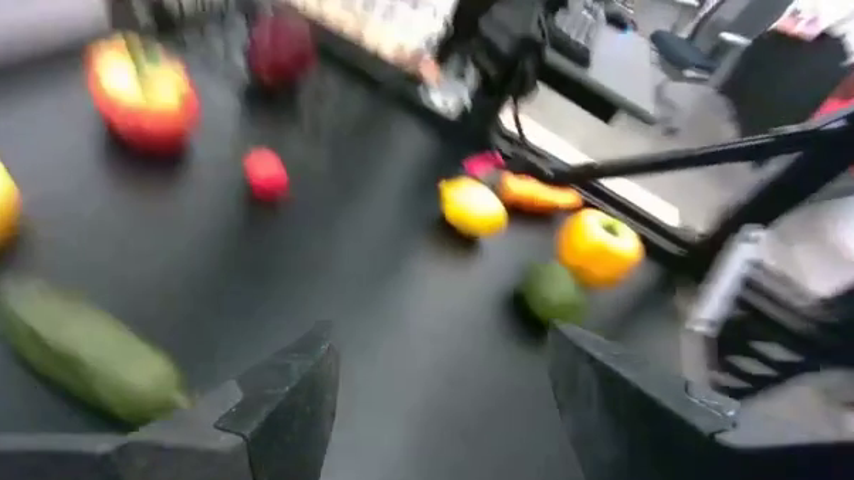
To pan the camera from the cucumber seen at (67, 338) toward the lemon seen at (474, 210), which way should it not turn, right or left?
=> left
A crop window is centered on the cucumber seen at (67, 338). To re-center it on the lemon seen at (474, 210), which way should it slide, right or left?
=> right
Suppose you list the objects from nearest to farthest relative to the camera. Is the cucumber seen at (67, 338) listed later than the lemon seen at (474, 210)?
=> no
